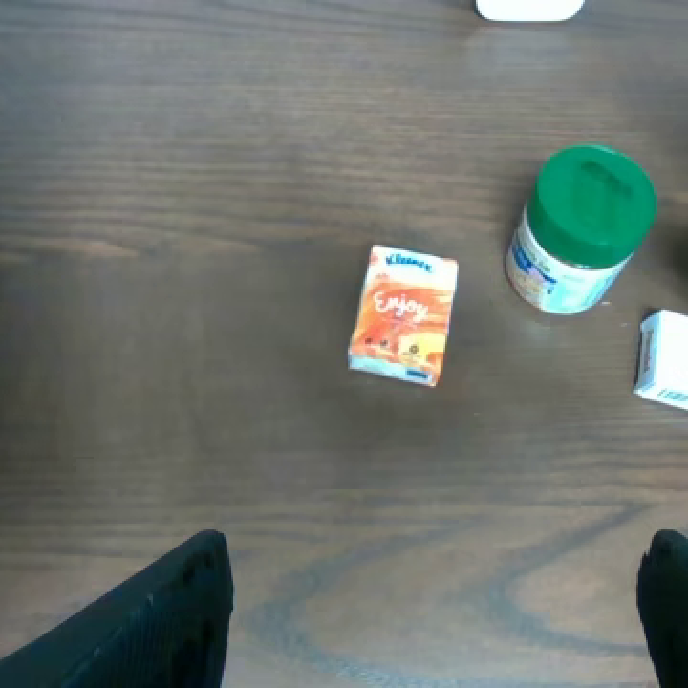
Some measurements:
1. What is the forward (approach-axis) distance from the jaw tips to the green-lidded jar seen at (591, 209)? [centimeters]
~25.3 centimeters
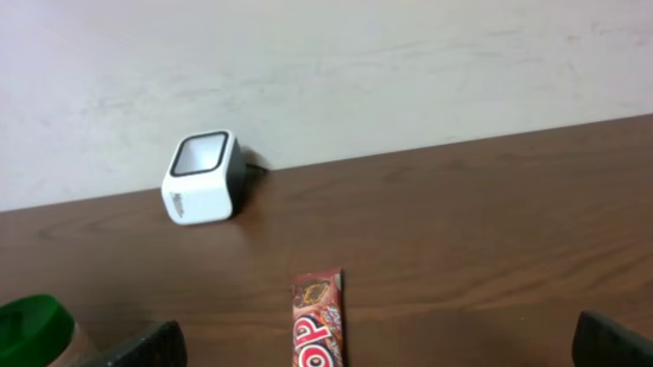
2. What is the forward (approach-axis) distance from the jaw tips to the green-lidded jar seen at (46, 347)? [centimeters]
~11.4 centimeters
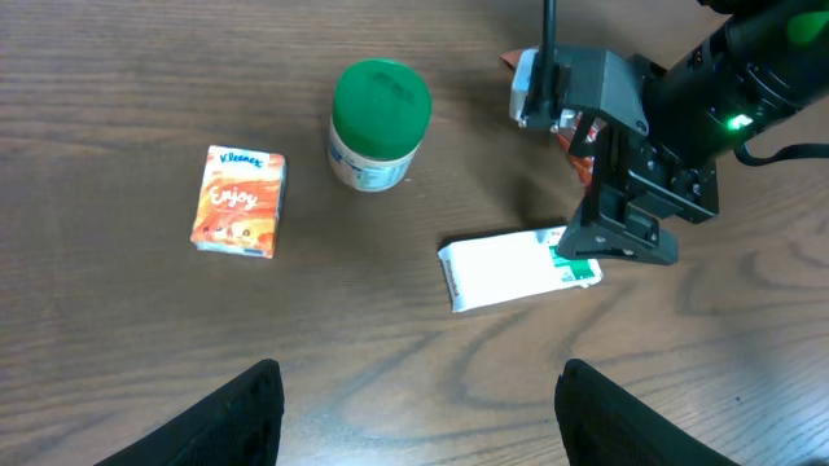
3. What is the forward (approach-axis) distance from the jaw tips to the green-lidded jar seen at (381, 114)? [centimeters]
~21.0 centimeters
